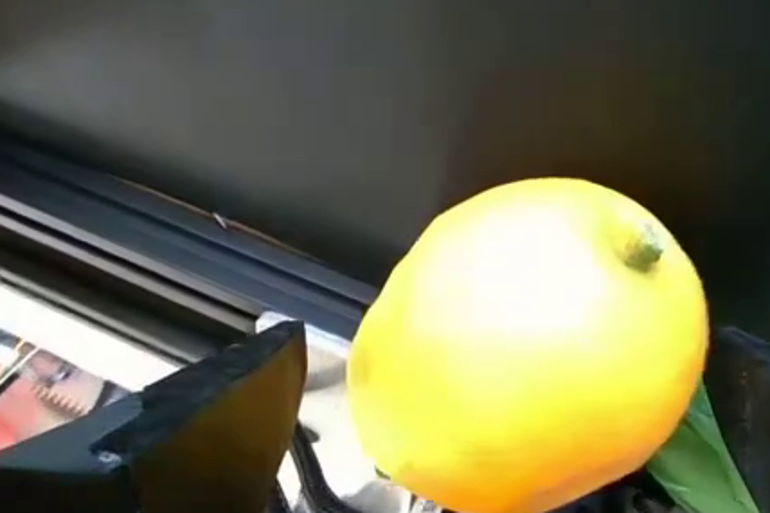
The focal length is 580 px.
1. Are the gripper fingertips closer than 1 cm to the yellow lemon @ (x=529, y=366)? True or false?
false
